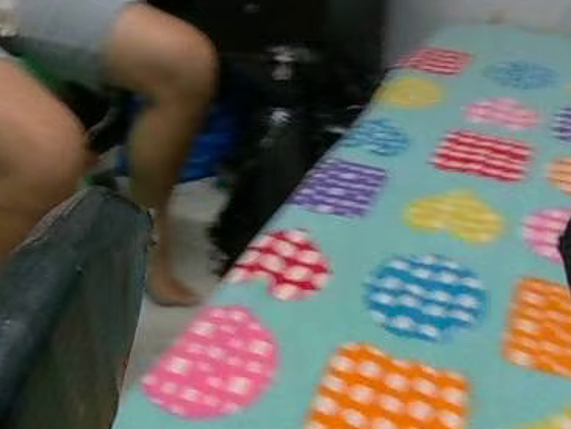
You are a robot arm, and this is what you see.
Work out which of pixel (374,201) and the cloth at (435,343) is closer to the camera.
A. the cloth at (435,343) B. pixel (374,201)
A
Guess how far pixel (79,38) is from the lens.
A. 56.8 cm B. 34.7 cm C. 151.9 cm D. 92.9 cm
D
Camera-to-pixel (426,406) range?
A. 54.8 cm B. 104.4 cm
A
How far is pixel (247,342) from me, looking through this camera?
A. 61.6 cm B. 91.4 cm
A
Hey, which is nearer the camera, pixel (208,381) or pixel (430,257)?
A. pixel (430,257) B. pixel (208,381)
B
Camera distance of pixel (401,338)?
A. 42.8 cm B. 61.7 cm C. 20.6 cm D. 29.7 cm
B
How far is pixel (374,201) to the cloth at (435,343)?
A. 11.8 cm B. 25.4 cm
B
